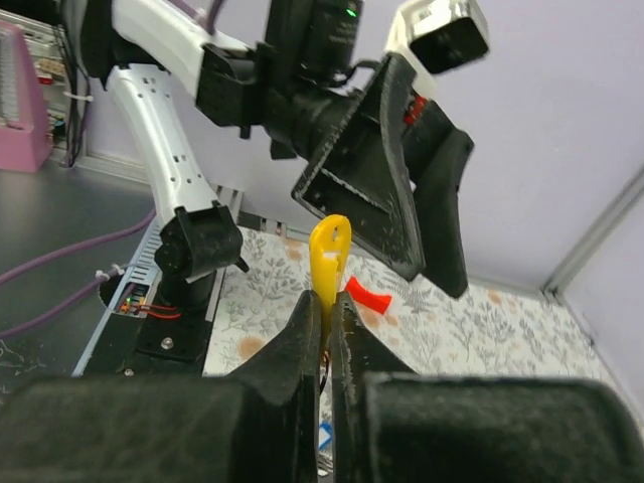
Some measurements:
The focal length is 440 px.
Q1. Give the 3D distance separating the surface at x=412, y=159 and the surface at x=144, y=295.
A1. My estimate is 42.4 cm.

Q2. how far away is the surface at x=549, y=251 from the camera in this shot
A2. About 93.9 cm from the camera.

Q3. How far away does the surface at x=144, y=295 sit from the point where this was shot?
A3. About 57.3 cm.

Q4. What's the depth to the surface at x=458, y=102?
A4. 74.3 cm.

